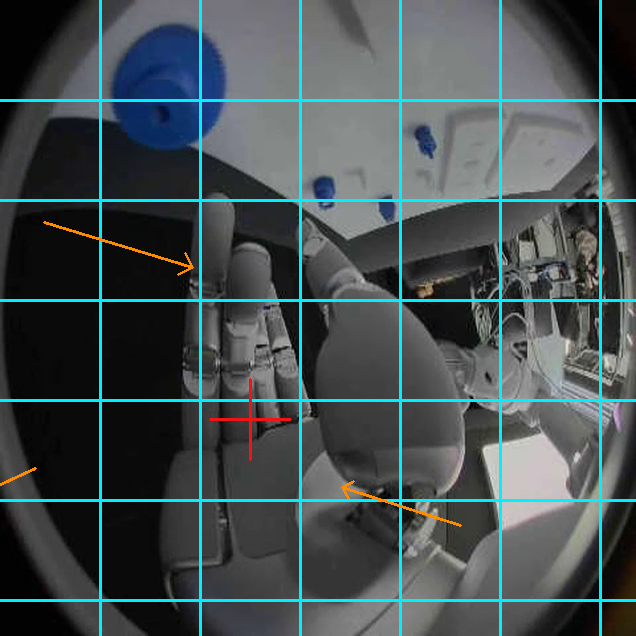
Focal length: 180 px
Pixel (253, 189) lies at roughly 15.0 cm from the camera.
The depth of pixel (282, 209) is 19.5 cm.
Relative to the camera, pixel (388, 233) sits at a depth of 32.2 cm.
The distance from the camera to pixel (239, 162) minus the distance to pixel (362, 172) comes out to -3.5 cm.
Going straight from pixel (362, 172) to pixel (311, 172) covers 5.1 cm.
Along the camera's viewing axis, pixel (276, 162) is 12.1 cm out.
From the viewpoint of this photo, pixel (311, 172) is 14.0 cm away.
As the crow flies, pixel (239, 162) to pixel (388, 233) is 29.9 cm.
